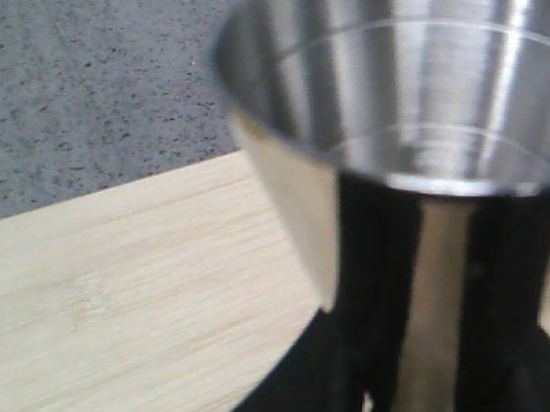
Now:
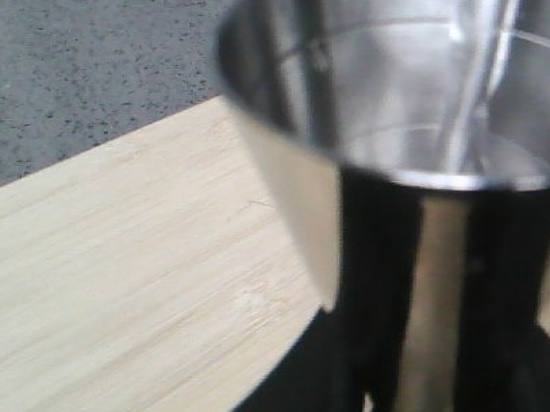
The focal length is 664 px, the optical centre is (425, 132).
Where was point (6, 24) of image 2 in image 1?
[191, 6]
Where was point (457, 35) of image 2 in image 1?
moved
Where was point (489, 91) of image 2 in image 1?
moved
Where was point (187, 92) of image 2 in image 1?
hidden
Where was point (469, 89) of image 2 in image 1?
moved
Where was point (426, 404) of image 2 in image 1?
on the gripper
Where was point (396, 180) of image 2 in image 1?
moved
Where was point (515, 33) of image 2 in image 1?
moved
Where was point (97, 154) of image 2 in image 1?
hidden
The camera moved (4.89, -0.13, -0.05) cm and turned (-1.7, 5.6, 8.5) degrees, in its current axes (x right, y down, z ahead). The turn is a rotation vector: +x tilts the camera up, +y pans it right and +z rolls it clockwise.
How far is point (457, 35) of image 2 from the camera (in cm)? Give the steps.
Same point in image 1: it moved, so can't triangulate
Depth ≈ 10.7 cm
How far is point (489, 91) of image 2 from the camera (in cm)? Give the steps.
Same point in image 1: it moved, so can't triangulate
Depth ≈ 11.0 cm
